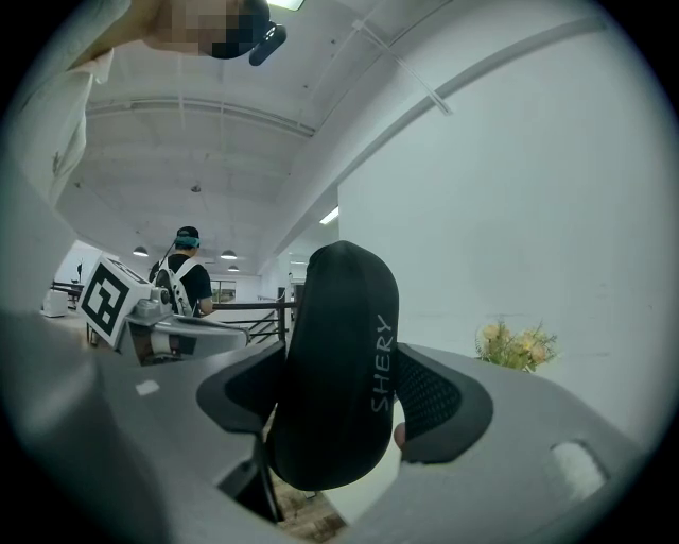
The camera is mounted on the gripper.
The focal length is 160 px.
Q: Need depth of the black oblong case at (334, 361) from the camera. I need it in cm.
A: The camera is 8.5cm from the black oblong case at (334, 361).
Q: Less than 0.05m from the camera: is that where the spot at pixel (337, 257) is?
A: nope
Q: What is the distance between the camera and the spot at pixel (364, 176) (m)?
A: Maybe 1.030m.
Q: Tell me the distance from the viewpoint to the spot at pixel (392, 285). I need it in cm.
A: Roughly 11.3cm from the viewpoint.
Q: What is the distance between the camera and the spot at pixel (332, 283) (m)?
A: That's 0.104m.
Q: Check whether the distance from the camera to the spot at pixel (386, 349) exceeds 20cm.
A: nope
